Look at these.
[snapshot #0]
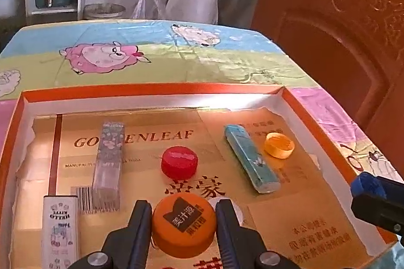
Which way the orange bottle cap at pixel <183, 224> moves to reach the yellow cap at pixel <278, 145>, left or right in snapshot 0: right.
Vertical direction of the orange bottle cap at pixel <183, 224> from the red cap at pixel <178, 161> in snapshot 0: down
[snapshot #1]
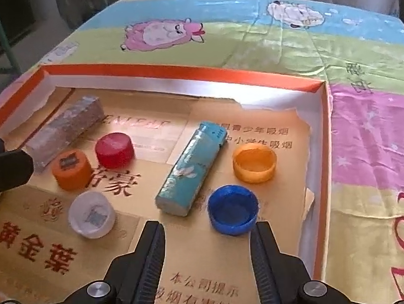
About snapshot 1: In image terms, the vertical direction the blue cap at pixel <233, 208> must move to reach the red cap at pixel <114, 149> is up.
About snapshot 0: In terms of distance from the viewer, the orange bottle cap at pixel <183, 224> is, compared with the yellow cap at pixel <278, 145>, closer.
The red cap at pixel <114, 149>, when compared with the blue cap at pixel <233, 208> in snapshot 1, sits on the left.
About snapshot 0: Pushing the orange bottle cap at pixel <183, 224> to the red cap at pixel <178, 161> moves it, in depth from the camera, farther
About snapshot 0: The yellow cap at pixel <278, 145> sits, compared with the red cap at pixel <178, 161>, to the right in the photo.
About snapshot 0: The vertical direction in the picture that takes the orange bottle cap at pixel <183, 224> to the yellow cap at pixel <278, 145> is up.
